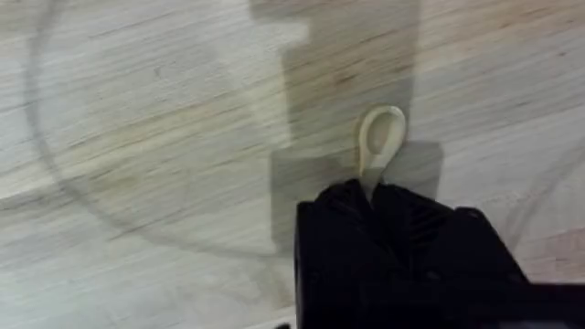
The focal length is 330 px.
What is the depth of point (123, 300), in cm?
23.4
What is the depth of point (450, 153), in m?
0.204
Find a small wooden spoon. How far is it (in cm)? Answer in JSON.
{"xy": [379, 141], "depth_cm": 19.6}
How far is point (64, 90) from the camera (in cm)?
17.7
